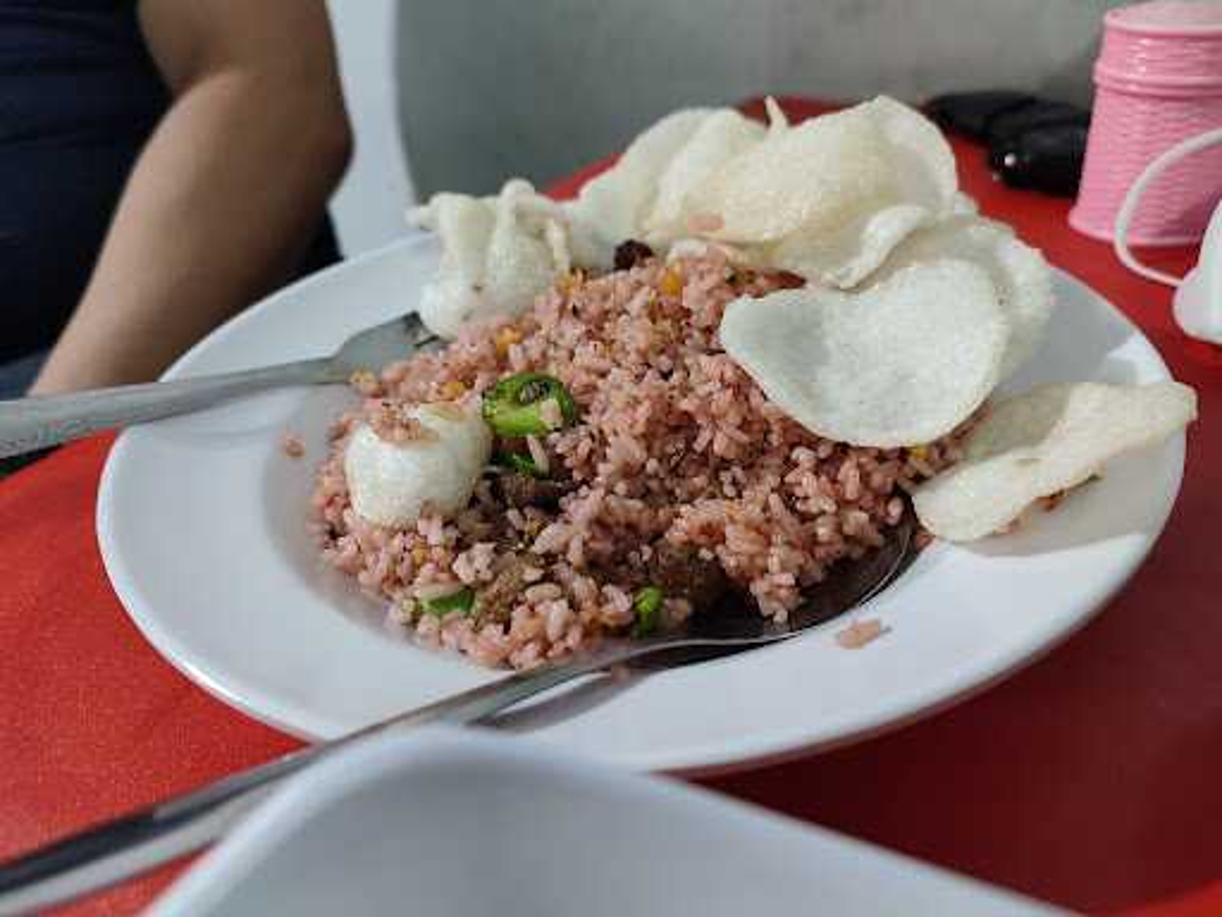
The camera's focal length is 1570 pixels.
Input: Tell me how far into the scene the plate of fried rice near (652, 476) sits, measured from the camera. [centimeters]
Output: 38.4 cm or so.
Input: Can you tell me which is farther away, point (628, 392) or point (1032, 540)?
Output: Point (628, 392) is deeper.
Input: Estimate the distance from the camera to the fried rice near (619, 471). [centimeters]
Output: The fried rice near (619, 471) sits about 37.9 cm away.
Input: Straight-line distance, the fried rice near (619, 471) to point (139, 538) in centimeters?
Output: Around 11.4 cm, point to point.
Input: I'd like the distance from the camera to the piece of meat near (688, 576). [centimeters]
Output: 36.3 cm from the camera.
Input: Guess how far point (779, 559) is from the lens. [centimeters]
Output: It's roughly 35.6 cm from the lens.
